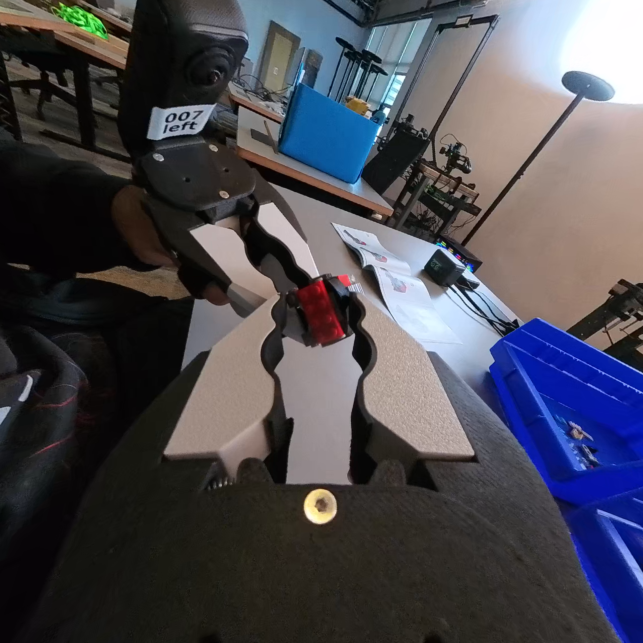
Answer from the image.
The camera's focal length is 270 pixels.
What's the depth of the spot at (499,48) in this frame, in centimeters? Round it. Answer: 321 cm
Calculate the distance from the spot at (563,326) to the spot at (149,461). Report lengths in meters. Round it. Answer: 3.09 m
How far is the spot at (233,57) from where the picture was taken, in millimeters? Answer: 135 mm
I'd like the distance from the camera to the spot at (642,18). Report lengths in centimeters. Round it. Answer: 212 cm
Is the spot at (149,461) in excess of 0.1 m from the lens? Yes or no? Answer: no
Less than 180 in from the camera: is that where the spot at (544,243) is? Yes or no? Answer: yes
